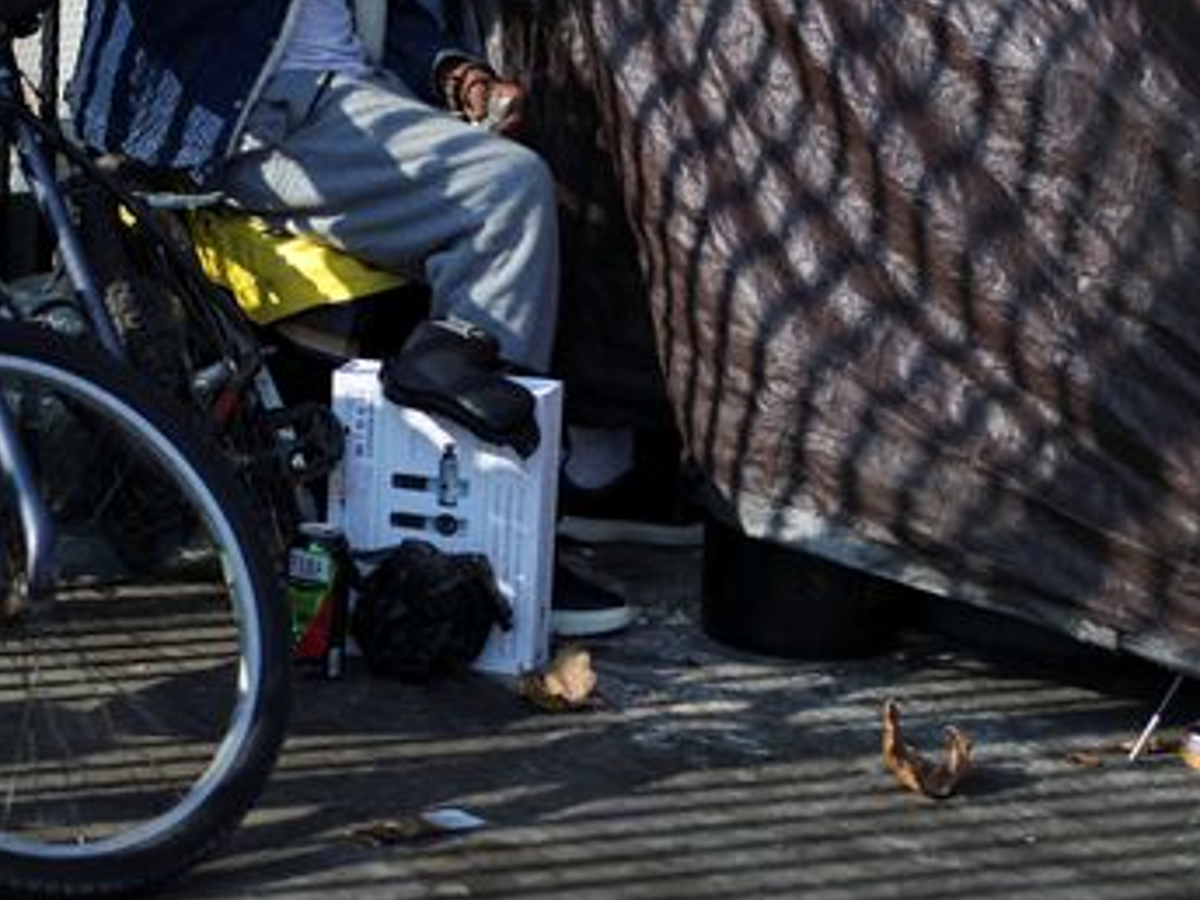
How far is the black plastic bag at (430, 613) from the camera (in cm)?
539.1
